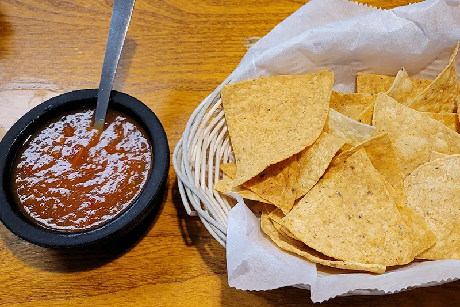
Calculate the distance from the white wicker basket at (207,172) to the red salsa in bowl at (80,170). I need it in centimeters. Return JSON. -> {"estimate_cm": 9.0}
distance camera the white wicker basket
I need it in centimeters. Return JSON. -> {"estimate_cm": 48.9}
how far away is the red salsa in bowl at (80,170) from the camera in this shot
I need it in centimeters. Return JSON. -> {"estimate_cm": 47.7}
